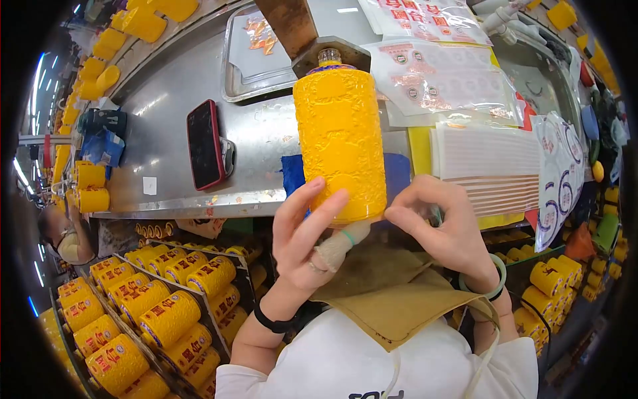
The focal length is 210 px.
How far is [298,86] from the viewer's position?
0.179 meters

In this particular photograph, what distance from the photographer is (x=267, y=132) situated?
325mm

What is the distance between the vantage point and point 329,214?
0.170 metres

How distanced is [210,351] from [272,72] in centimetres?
68.6

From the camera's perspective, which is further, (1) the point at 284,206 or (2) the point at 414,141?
(2) the point at 414,141

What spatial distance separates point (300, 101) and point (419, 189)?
148 mm

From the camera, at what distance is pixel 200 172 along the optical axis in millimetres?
331

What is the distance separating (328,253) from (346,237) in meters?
0.024

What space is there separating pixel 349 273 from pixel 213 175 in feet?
0.971

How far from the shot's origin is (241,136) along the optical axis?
0.333 m

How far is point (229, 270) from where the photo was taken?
20.66 inches

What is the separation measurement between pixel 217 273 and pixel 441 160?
580 millimetres

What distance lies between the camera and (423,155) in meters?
0.284

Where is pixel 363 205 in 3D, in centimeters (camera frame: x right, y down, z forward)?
(3.6, 1.2, 19.2)

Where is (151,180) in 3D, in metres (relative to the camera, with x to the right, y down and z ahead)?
(-0.450, -0.032, 0.386)

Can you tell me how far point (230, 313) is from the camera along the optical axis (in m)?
0.528

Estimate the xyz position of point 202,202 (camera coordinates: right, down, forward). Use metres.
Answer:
(-0.243, 0.018, 0.353)

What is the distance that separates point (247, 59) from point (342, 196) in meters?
0.343

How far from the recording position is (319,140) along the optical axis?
0.587ft

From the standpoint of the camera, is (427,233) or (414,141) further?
(414,141)
